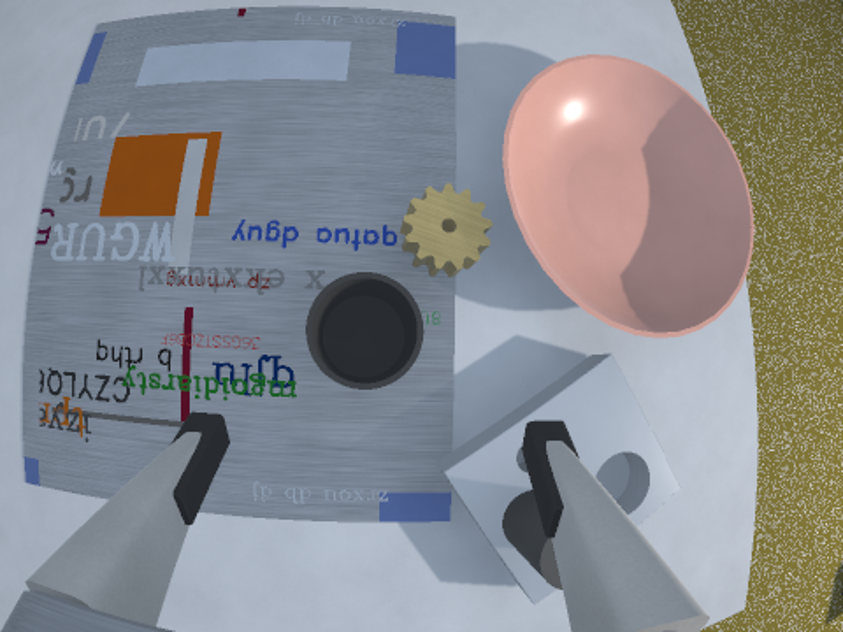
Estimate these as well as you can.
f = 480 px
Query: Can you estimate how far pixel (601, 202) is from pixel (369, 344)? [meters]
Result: 0.173
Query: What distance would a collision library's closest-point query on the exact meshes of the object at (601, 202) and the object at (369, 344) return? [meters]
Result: 0.066
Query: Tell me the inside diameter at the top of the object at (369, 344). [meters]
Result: 0.049
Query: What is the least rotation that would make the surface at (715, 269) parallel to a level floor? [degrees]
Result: 48
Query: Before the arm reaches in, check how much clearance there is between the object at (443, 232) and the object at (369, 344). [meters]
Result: 0.022
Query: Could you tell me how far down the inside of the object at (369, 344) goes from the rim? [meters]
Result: 0.042
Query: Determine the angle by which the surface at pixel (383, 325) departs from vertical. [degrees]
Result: 90
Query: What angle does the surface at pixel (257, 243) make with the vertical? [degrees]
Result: 90
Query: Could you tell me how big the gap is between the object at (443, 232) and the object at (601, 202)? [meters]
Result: 0.014
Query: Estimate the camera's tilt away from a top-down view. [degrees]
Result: 10
